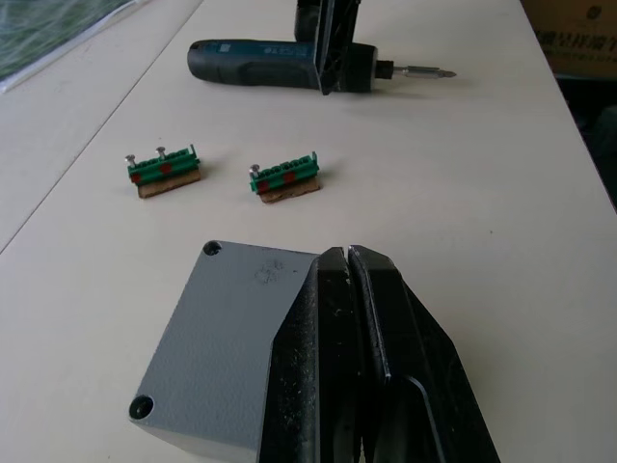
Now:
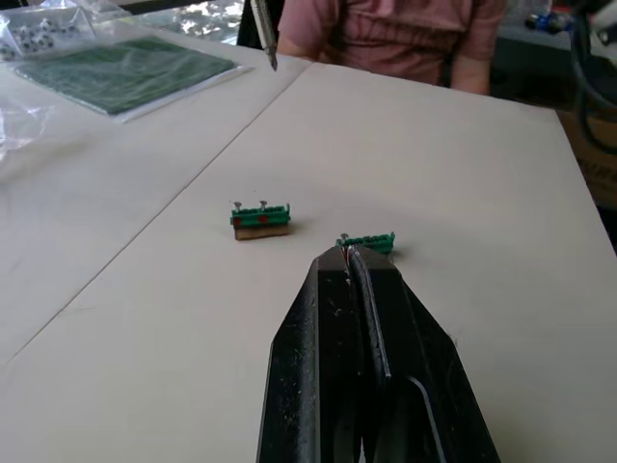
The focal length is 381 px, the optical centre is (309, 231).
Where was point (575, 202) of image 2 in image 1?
[527, 75]
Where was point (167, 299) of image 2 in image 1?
[66, 282]
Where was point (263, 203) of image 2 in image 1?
[161, 149]
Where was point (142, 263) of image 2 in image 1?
[36, 248]
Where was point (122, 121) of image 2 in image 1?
[3, 90]
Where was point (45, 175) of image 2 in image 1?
out of view
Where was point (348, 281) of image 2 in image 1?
on the gripper
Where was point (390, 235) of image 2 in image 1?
[312, 156]
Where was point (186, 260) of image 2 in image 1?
[86, 234]
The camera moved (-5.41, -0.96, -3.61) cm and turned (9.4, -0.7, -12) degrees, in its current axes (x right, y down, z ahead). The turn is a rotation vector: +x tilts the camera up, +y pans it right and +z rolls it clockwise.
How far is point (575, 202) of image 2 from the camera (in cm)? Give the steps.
In image 1: (527, 75)
Lens distortion: small
With the camera's turn undone = (527, 75) rotated by (-9.4, 0.7, 12) degrees = (544, 189)
Parallax in x = 544 − 575 = -31 px
Pixels from centre = 544 − 309 = 235 px
Depth = (focal length × move right − pixels from centre × move ahead) / parallax = (381 × (-5.41) − 235 × (-3.61)) / (-31) = (-2061.21 − (-848.35)) / (-31) = -1212.86 / (-31) = 39.1 cm
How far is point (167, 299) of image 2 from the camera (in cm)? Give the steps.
In image 1: (66, 282)
Lens distortion: small
With the camera's turn undone = (66, 282) rotated by (-9.4, 0.7, 12) degrees = (55, 293)
Parallax in x = 55 − 167 = -112 px
Pixels from centre = 55 − 309 = -254 px
Depth = (focal length × move right − pixels from centre × move ahead) / parallax = (381 × (-5.41) − (-254) × (-3.61)) / (-112) = (-2061.21 − 916.94) / (-112) = -2978.15 / (-112) = 26.6 cm
